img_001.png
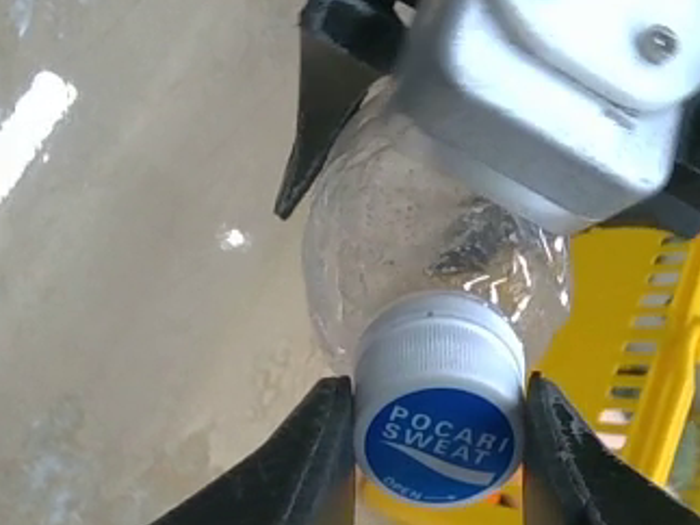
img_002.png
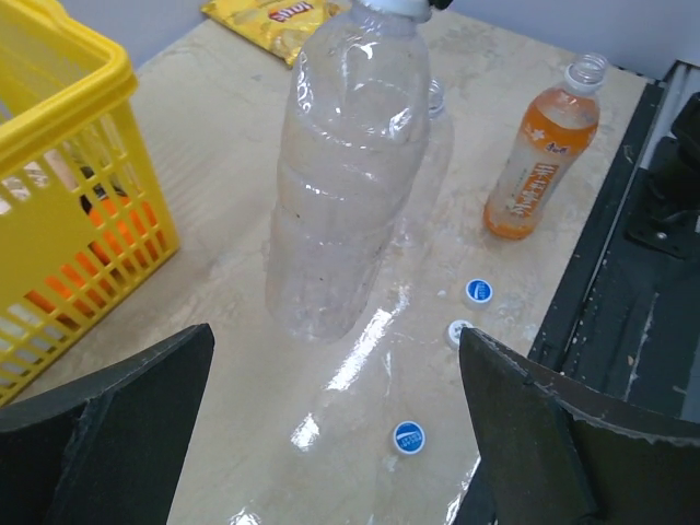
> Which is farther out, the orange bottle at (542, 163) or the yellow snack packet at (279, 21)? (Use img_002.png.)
The yellow snack packet, I'd say.
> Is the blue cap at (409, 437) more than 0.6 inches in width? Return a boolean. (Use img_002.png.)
True
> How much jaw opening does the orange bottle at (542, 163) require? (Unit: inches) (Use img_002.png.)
I'd put it at 2.3 inches.
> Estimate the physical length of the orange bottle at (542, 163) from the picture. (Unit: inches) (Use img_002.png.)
Roughly 8.2 inches.
